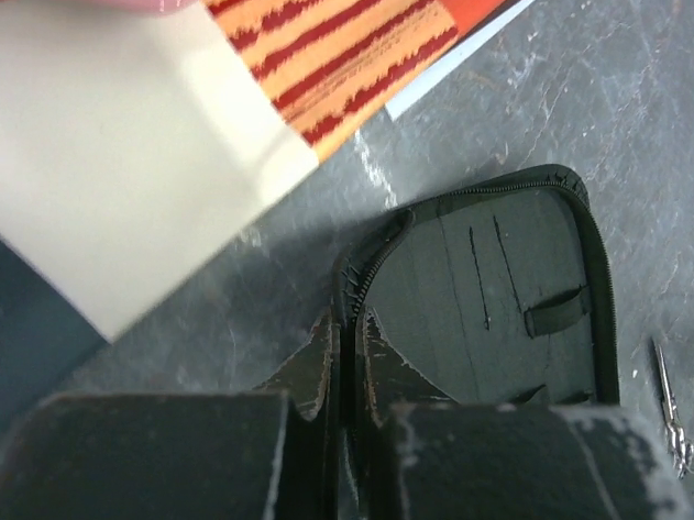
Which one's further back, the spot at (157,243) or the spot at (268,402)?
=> The spot at (157,243)
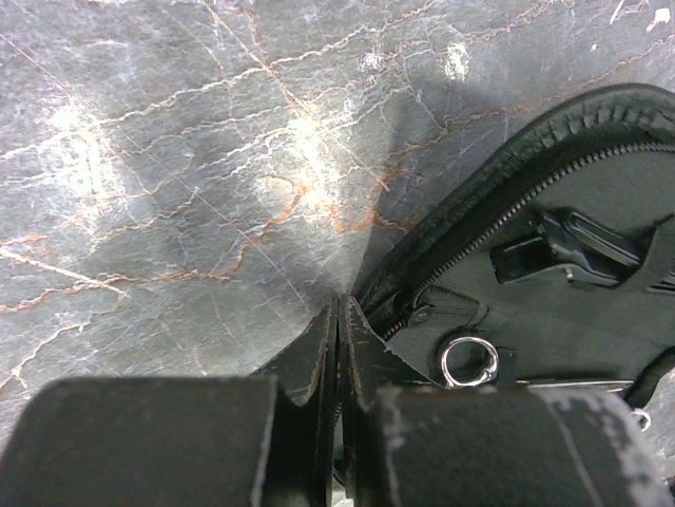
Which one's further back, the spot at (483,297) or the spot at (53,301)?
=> The spot at (483,297)
